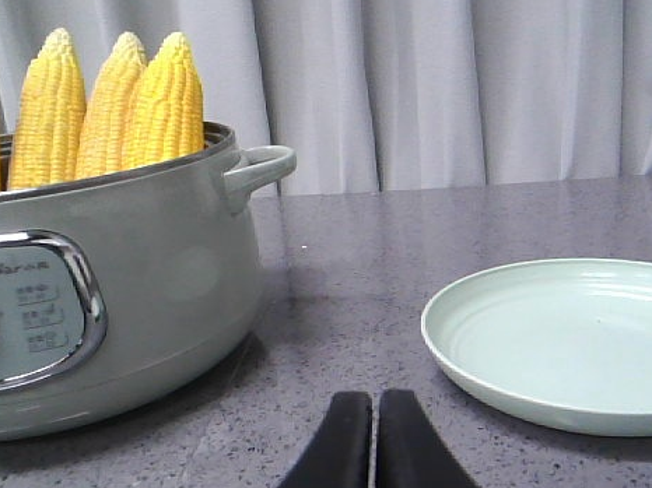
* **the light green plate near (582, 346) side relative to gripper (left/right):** right
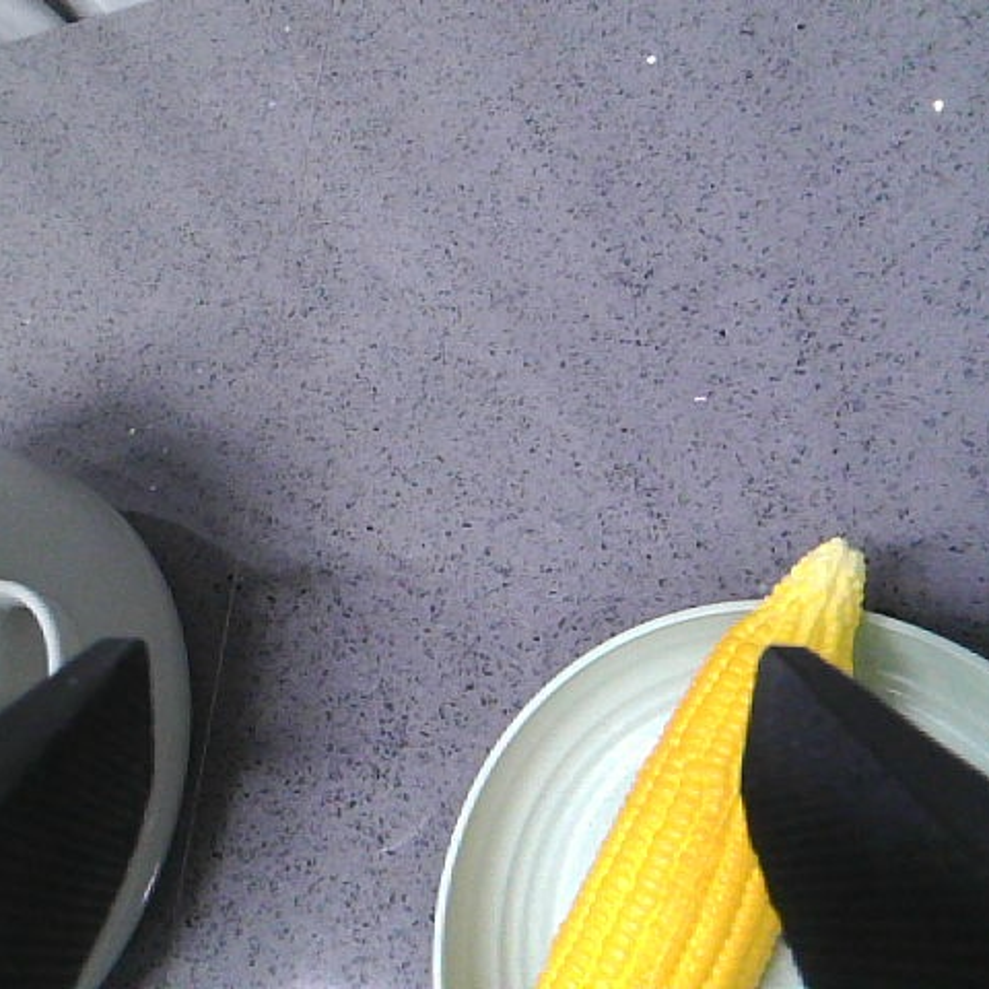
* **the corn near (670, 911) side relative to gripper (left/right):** right
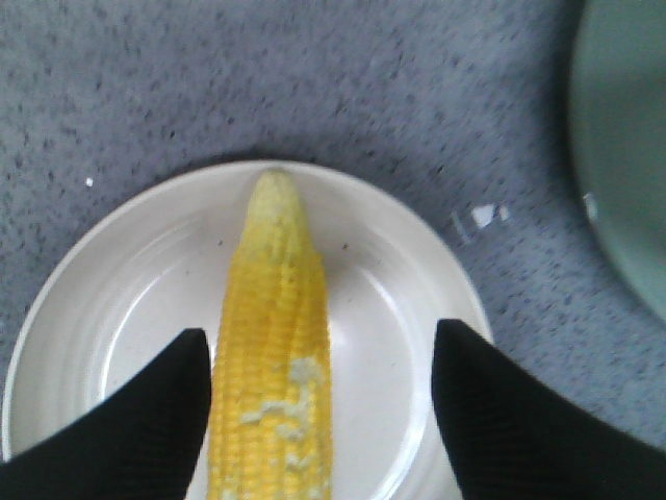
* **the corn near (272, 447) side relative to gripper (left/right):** left
